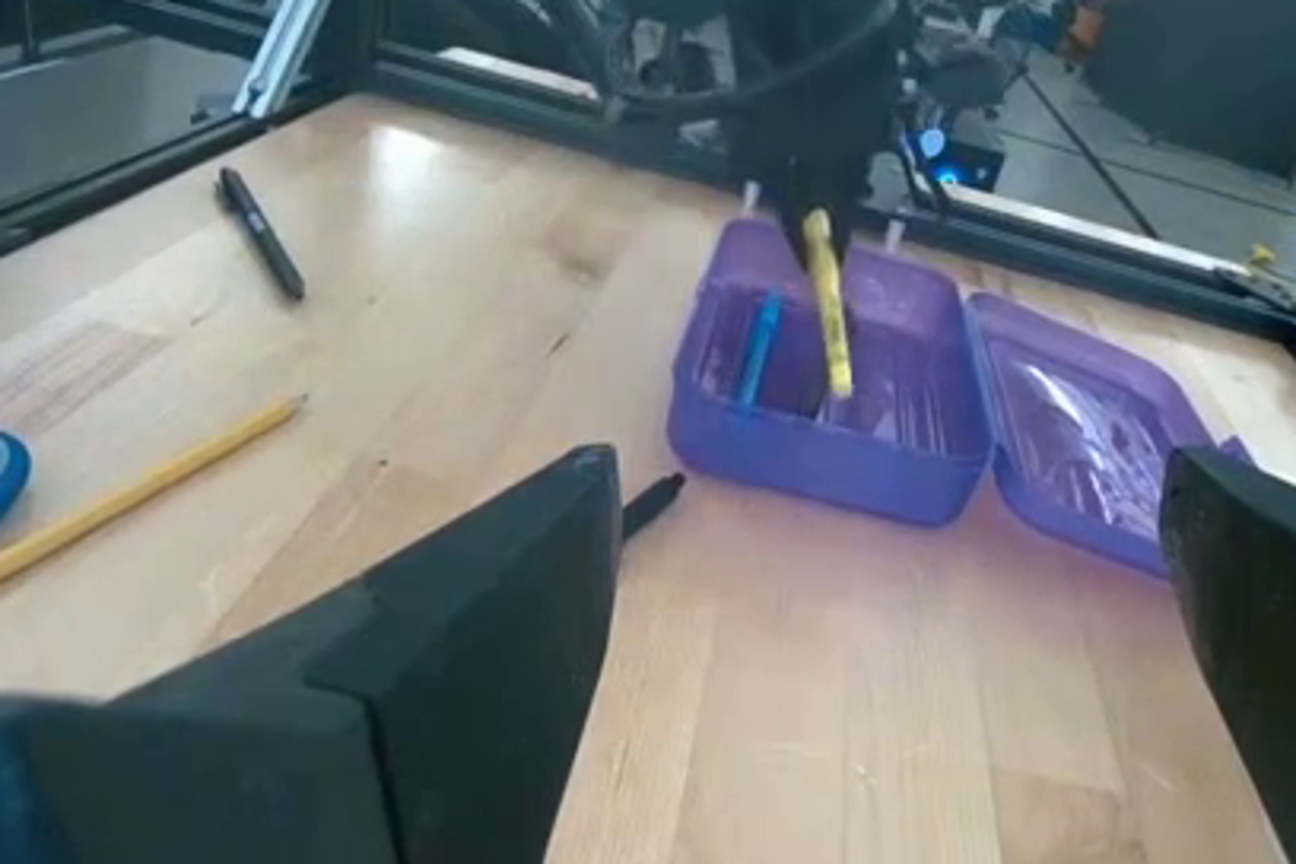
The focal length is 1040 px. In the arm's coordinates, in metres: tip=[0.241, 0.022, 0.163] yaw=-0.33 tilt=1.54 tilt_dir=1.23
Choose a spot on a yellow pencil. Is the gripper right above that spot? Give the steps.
Yellow pencil: pixel (14, 557)
Spot straight below the gripper: below the image
Offset right in the image: about -0.197 m
Offset up in the image: about 0.149 m
Image right, in the arm's axes = (cos(yaw), sin(yaw)) = (cos(-0.33), sin(-0.33)) = (0.946, -0.324)
Image up, in the arm's axes = (-sin(yaw), cos(yaw)) = (0.324, 0.946)
Move = offset right * image right + offset up * image up = -0.197 * (0.946, -0.324) + 0.149 * (0.324, 0.946) = (-0.138, 0.205) m
Target = tip + move = (0.241, 0.022) + (-0.138, 0.205) = (0.103, 0.227) m
Distance to move = sqrt((-0.138)^2 + 0.205^2) = 0.247 m
Lined up (within 0.02 m)? 0.247 >= 0.02, so no
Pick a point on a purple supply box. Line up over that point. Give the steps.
Purple supply box: pixel (881, 452)
Spot straight below the gripper: below the image
Offset right in the image: about 0.054 m
Offset up in the image: about 0.267 m
Image right, in the arm's axes = (cos(yaw), sin(yaw)) = (cos(-0.33), sin(-0.33)) = (0.946, -0.324)
Image up, in the arm's axes = (-sin(yaw), cos(yaw)) = (0.324, 0.946)
Move = offset right * image right + offset up * image up = 0.054 * (0.946, -0.324) + 0.267 * (0.324, 0.946) = (0.138, 0.235) m
Target = tip + move = (0.241, 0.022) + (0.138, 0.235) = (0.379, 0.257) m
Distance to move = sqrt(0.138^2 + 0.235^2) = 0.273 m
Lined up before moving (within 0.02 m)? 0.273 >= 0.02, so no
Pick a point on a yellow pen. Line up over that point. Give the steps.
Yellow pen: pixel (824, 271)
Spot straight below the gripper: below the image
Offset right in the image: about 0.024 m
Offset up in the image: about 0.373 m
Image right, in the arm's axes = (cos(yaw), sin(yaw)) = (cos(-0.33), sin(-0.33)) = (0.946, -0.324)
Image up, in the arm's axes = (-sin(yaw), cos(yaw)) = (0.324, 0.946)
Move = offset right * image right + offset up * image up = 0.024 * (0.946, -0.324) + 0.373 * (0.324, 0.946) = (0.144, 0.345) m
Target = tip + move = (0.241, 0.022) + (0.144, 0.345) = (0.385, 0.367) m
Distance to move = sqrt(0.144^2 + 0.345^2) = 0.374 m
Lined up before moving (within 0.02 m)? 0.374 >= 0.02, so no
